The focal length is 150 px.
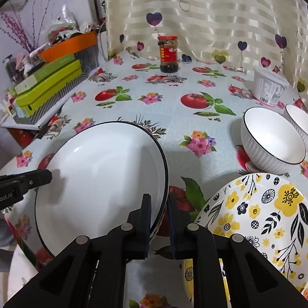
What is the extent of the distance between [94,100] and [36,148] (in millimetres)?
208

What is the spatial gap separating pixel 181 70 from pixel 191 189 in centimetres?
44.6

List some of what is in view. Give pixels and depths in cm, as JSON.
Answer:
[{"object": "white tub", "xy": [268, 87], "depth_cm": 26.6}, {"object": "red-lidded jar", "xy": [168, 53], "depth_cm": 39.5}, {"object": "yellow-flowered plate", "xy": [264, 225], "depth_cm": 13.0}]

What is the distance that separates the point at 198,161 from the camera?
212 millimetres

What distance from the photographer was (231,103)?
0.305m

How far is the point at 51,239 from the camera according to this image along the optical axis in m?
0.118

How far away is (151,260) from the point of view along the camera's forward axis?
5.25 inches

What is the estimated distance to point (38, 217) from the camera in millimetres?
126

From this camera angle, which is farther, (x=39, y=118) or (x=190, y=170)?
(x=39, y=118)

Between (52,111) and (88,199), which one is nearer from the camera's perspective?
(88,199)

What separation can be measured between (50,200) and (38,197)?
0.019 metres

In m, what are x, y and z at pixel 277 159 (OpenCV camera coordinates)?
(0.148, 0.004, 0.128)

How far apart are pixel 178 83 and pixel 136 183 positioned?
33.8 cm

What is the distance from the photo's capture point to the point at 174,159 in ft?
0.719

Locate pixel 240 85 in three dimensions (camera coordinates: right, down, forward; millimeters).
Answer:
(278, -226, 378)

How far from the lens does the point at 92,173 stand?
18.3cm

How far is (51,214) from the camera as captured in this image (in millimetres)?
142

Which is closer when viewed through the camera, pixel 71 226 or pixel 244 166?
pixel 71 226
